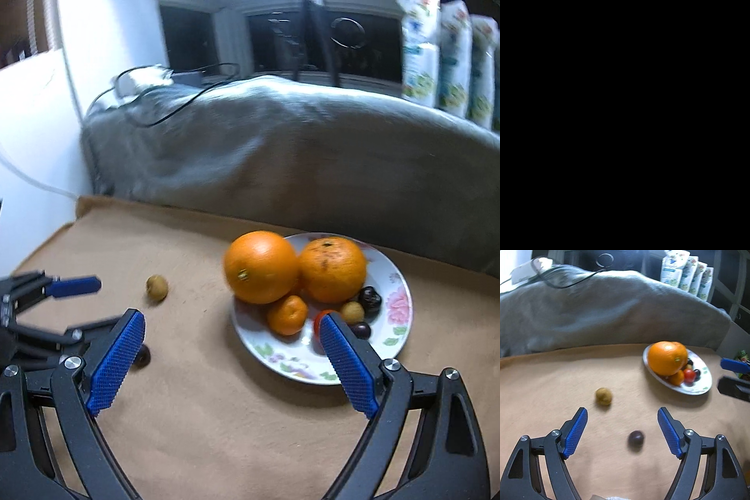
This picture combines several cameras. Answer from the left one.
Prompt: Could a parallel gripper set to 1 inch close around the small mandarin @ (x=287, y=314)?
Response: no

Prompt: From where the camera stands, is the tan longan @ (x=156, y=287) or the small mandarin @ (x=287, y=314) closer? Tell me briefly.
Response: The small mandarin, by the look of it.

Prompt: how far away is the tan longan @ (x=156, y=287) from the small mandarin @ (x=287, y=314)
Tell me briefly.
Response: Around 5.8 inches, point to point.

